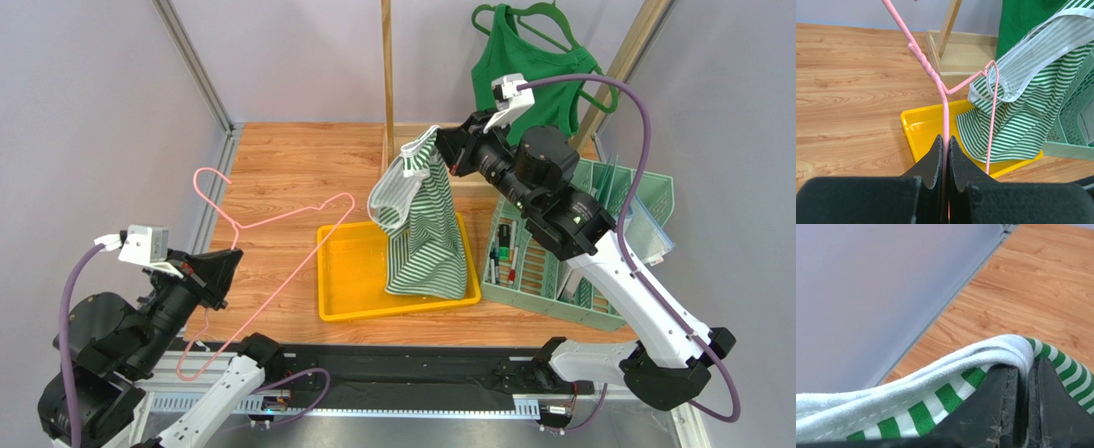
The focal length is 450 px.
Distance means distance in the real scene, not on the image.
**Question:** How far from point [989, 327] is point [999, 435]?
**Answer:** 73.2 cm

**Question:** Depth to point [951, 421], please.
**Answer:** 9.1 cm

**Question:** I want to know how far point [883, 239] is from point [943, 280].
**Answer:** 17.6 cm

